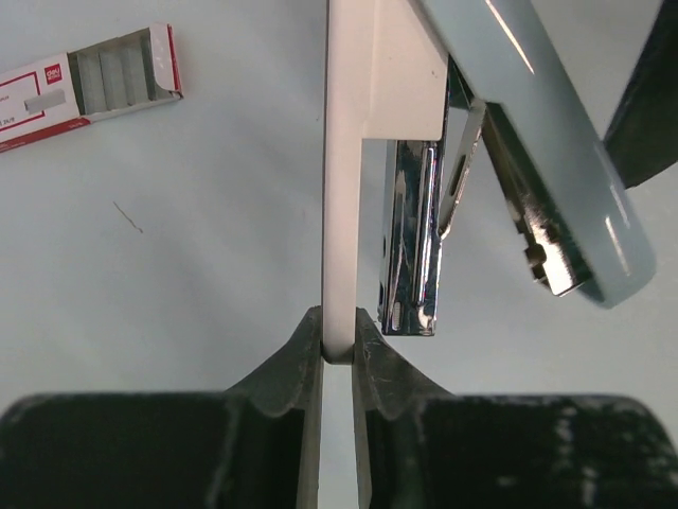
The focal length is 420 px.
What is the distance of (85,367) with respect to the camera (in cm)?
24.7

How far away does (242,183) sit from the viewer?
0.234 m

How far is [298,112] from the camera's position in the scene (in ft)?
0.751

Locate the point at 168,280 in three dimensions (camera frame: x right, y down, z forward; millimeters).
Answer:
(-101, 13, 240)

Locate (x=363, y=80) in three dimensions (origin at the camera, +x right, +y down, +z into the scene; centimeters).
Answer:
(0.5, -4.3, 9.9)

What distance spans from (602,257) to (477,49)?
0.062m

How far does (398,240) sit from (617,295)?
2.37 inches

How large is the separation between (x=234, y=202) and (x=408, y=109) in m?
0.154

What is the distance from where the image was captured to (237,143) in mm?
234

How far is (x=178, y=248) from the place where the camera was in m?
0.239

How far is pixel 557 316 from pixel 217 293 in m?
0.184

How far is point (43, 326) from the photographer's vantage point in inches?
9.86

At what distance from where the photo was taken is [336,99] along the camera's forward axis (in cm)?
10.1

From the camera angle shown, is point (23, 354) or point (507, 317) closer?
point (507, 317)

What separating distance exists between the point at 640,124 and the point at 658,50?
0.019 meters

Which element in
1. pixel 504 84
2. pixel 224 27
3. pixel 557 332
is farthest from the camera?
pixel 224 27

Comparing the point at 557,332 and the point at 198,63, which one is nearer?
the point at 557,332

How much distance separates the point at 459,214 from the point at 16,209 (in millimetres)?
264

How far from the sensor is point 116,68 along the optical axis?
0.234m

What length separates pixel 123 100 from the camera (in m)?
0.234

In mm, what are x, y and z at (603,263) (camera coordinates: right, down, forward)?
(68, 1, 108)

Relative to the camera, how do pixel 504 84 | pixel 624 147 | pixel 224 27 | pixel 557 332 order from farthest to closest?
pixel 224 27, pixel 557 332, pixel 624 147, pixel 504 84

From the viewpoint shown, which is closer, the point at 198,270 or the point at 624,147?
the point at 624,147
